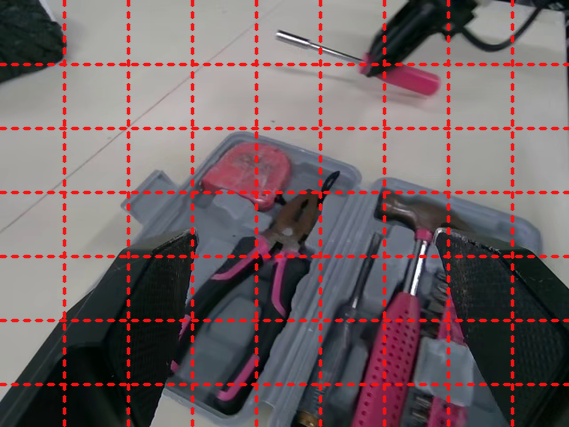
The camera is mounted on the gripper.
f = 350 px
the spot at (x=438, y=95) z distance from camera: 0.366 m.
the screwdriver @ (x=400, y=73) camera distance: 0.360 m.
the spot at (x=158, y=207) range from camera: 0.250 m.
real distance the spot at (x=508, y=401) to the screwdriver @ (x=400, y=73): 0.350 m.
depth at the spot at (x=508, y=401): 0.070 m.
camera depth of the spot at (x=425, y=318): 0.208 m.
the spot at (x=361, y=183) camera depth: 0.287 m.
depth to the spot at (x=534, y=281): 0.066 m.
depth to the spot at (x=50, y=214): 0.265 m.
